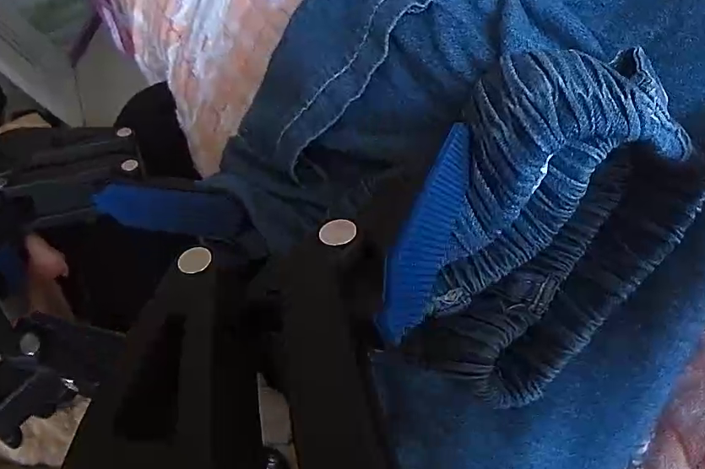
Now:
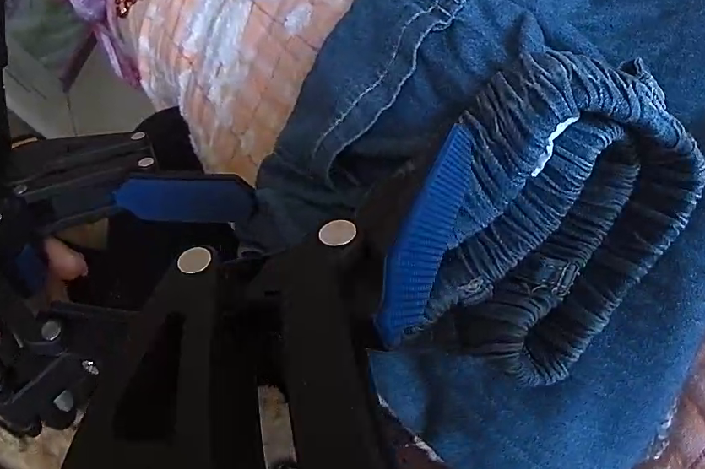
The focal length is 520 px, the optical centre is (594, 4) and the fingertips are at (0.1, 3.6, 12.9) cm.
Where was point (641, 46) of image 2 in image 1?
[633, 29]
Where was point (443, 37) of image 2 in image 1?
[420, 21]
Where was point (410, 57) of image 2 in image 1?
[382, 42]
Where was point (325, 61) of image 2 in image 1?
[292, 38]
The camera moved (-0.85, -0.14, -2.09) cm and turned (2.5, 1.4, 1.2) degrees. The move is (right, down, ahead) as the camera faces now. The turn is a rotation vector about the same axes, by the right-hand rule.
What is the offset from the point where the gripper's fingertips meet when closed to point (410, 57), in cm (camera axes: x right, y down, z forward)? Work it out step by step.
In image 1: (382, 42)
Lens distortion: too large to triangulate
Depth: about 16.3 cm
Right of the camera: about -6.0 cm
Down from the camera: about 1.8 cm
Offset = (right, down, depth) - fingertips = (-6.0, 1.8, 16.3) - (0.1, 3.6, 12.9) = (-6.1, -1.8, 3.4) cm
Between the fingers? no
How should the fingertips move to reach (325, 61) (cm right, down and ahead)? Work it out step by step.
In image 1: (292, 38)
Lens distortion: too large to triangulate
Depth: about 19.0 cm
Right of the camera: about -10.9 cm
Down from the camera: about 2.3 cm
Offset = (right, down, depth) - fingertips = (-10.9, 2.3, 19.0) - (0.1, 3.6, 12.9) = (-11.0, -1.3, 6.1) cm
Between the fingers? no
